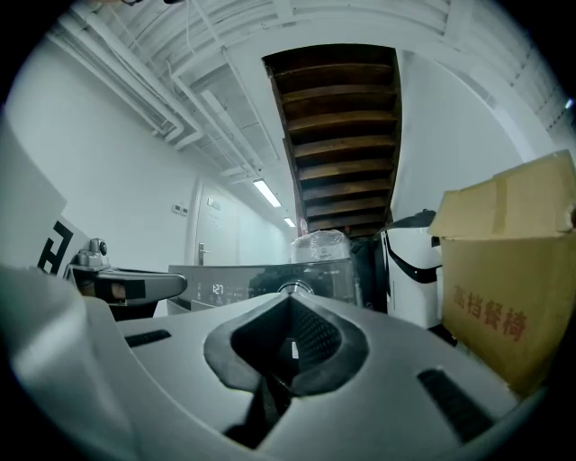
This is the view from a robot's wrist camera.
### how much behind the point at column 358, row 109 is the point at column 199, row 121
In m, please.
0.21 metres

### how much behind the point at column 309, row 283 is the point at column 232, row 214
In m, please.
2.20 metres

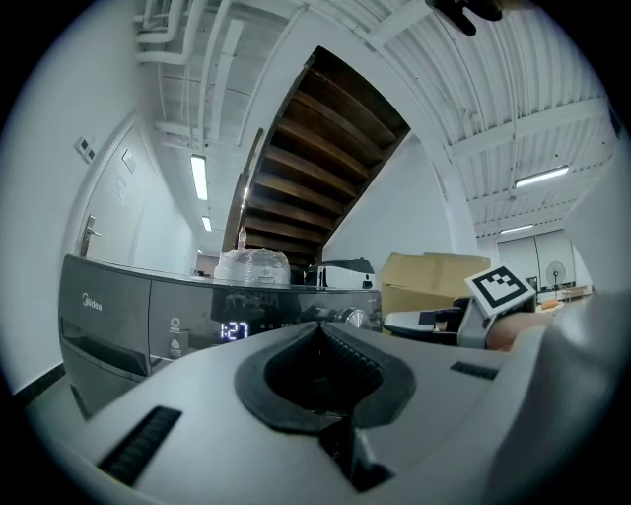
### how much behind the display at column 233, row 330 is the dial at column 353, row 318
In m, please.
0.08 metres

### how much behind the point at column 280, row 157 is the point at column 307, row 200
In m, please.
0.41 metres

